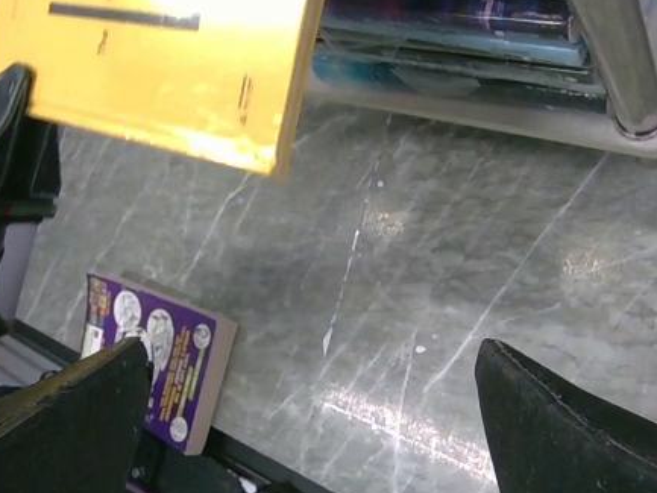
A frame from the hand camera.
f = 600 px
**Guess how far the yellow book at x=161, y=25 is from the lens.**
0.291 meters.

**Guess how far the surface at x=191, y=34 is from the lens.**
0.282 meters.

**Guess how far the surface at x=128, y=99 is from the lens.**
0.301 meters.

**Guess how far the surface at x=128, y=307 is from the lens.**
0.621 meters.

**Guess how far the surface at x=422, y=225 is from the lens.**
0.476 meters.

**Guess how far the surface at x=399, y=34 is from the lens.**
0.328 meters.

